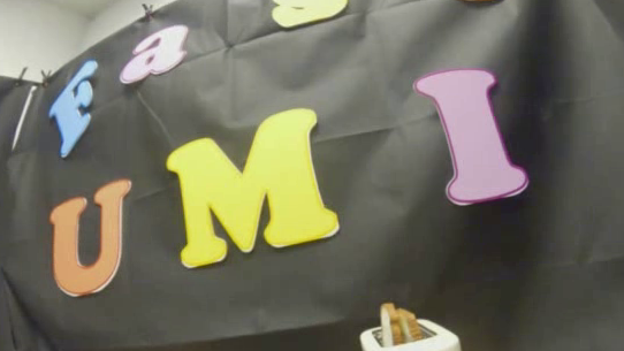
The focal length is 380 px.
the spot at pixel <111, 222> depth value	37.0 inches
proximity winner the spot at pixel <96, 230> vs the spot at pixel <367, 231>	the spot at pixel <367, 231>
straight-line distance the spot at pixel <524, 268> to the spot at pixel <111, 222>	40.3 inches
